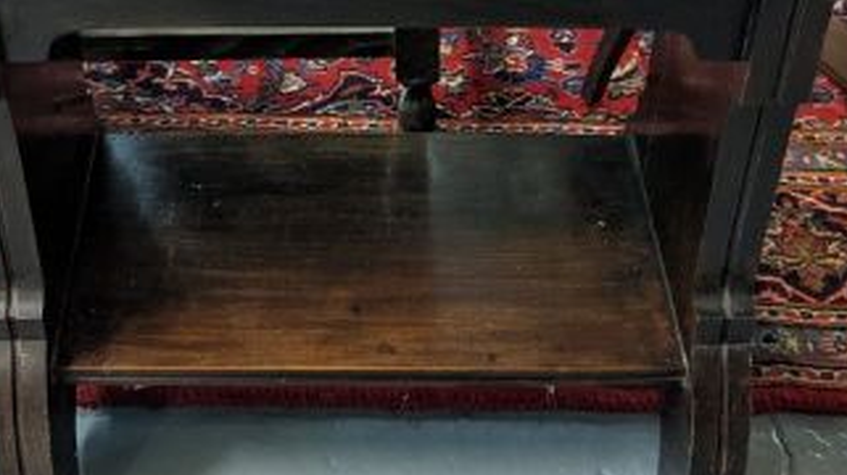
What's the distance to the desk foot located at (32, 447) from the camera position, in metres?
Around 1.47m.
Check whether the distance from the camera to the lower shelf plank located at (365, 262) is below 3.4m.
Yes.
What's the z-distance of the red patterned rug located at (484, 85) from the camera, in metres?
Around 1.92m.
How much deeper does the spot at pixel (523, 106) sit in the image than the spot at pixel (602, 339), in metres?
Around 0.40m.
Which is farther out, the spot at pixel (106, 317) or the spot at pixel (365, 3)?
The spot at pixel (106, 317).
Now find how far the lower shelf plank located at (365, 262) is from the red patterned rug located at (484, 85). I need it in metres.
Around 0.40m.
